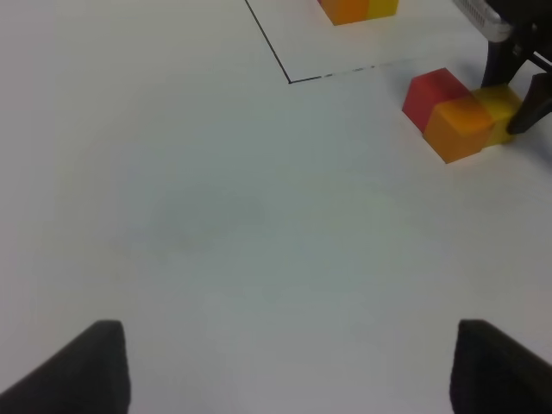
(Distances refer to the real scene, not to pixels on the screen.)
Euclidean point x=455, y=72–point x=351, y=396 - 36.6 centimetres
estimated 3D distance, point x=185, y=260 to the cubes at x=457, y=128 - 25.2 centimetres
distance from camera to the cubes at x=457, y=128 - 44.6 centimetres
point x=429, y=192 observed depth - 45.4 centimetres
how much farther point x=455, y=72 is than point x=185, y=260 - 15.1 centimetres
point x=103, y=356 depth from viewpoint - 10.6 centimetres
